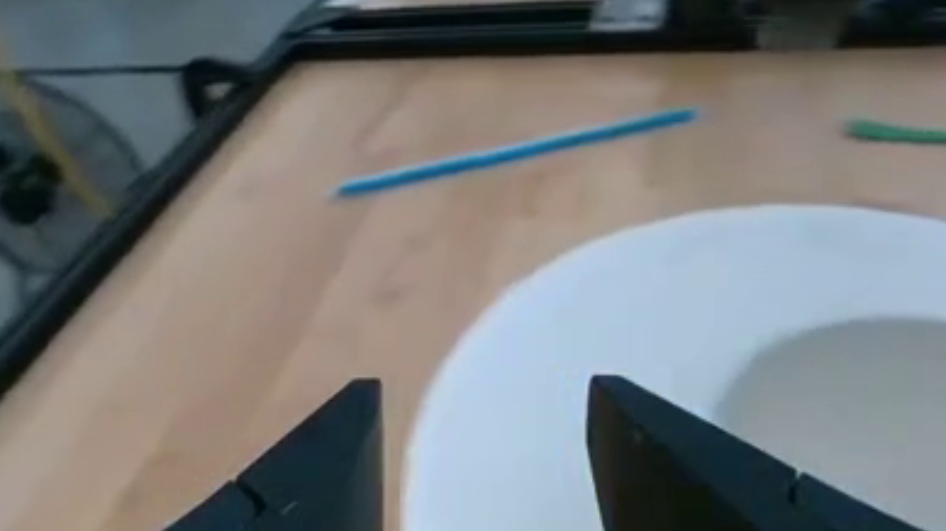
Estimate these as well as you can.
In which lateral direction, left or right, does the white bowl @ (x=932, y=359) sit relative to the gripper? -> right
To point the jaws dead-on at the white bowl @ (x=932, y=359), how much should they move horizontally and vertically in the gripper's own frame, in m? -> right by 0.181 m and down by 0.074 m
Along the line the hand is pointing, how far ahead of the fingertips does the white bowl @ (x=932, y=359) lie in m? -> 0.161 m
